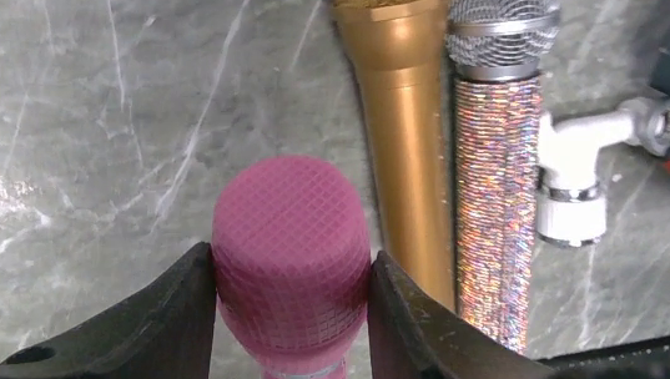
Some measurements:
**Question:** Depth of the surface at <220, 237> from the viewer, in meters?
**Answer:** About 0.126 meters

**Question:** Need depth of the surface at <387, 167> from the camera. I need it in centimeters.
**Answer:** About 24.7 centimeters

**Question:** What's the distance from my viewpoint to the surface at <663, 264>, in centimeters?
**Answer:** About 40.1 centimeters

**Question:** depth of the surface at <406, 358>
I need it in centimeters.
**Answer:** About 8.7 centimeters

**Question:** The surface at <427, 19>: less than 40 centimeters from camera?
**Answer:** Yes

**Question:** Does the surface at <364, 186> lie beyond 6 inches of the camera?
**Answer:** Yes

